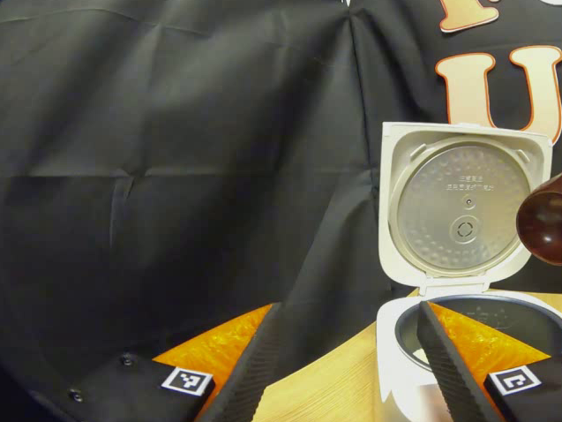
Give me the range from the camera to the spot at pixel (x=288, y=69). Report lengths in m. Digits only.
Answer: 0.754
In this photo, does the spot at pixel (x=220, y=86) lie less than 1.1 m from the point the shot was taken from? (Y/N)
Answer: Y
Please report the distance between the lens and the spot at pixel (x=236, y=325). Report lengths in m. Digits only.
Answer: 0.131
